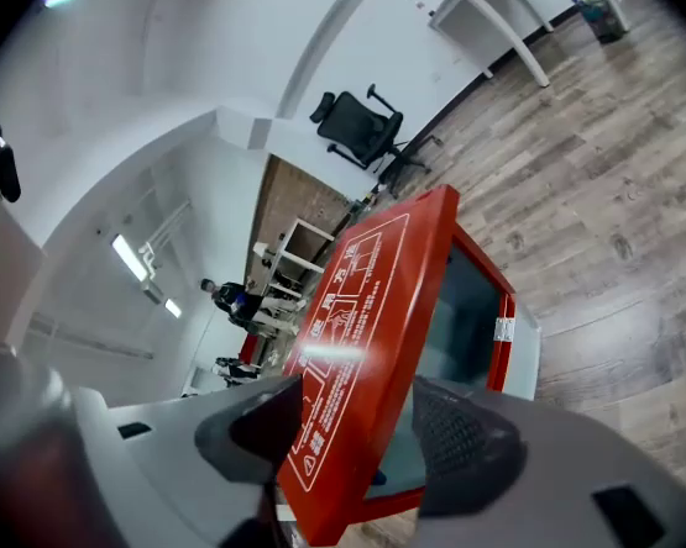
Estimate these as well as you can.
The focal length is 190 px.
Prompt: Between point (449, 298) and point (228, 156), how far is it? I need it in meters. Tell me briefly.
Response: ~3.06 m

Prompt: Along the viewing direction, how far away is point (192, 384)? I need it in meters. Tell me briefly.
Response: Roughly 4.17 m.

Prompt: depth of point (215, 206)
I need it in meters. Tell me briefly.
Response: Depth: 2.95 m.

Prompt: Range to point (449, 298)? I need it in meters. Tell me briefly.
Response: Maybe 0.38 m.

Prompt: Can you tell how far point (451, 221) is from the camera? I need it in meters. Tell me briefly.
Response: I'd estimate 0.16 m.

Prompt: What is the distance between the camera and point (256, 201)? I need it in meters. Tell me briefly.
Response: Its depth is about 2.75 m.

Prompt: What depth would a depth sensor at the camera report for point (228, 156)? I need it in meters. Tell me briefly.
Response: Its depth is about 2.16 m.

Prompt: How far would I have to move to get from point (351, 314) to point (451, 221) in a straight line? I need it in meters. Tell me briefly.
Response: roughly 0.14 m

